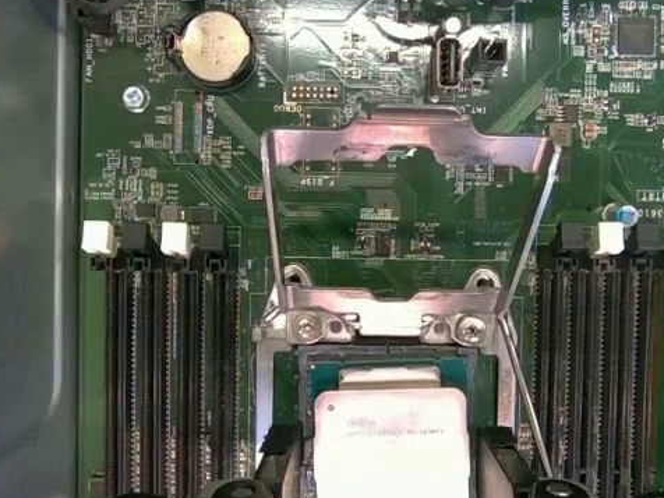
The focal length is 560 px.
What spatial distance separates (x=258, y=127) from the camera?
0.161m

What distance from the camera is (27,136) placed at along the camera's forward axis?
0.142 metres

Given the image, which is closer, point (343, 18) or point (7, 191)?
point (7, 191)

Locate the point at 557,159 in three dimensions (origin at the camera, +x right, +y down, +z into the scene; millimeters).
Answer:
(65, -26, 157)

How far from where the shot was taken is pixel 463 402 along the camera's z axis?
6.01 inches

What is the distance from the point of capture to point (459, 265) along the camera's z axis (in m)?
0.161

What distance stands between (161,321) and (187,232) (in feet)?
0.104

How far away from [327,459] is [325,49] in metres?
0.116

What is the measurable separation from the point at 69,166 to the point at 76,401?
6.8 cm

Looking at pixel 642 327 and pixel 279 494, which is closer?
pixel 279 494

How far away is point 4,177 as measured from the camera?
0.439ft

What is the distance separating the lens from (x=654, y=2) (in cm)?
15.6

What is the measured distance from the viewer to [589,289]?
156 mm

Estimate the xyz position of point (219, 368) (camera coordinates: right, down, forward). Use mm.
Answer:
(-32, 35, 163)

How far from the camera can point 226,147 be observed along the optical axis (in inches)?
6.36

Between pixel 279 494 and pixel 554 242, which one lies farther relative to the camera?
pixel 554 242

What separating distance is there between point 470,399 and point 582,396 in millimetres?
34

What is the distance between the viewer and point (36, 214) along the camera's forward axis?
0.484ft

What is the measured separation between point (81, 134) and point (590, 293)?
0.155 meters

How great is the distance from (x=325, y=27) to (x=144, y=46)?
53 millimetres

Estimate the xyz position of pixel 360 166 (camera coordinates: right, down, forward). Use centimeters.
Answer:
(0.8, -2.4, 16.1)
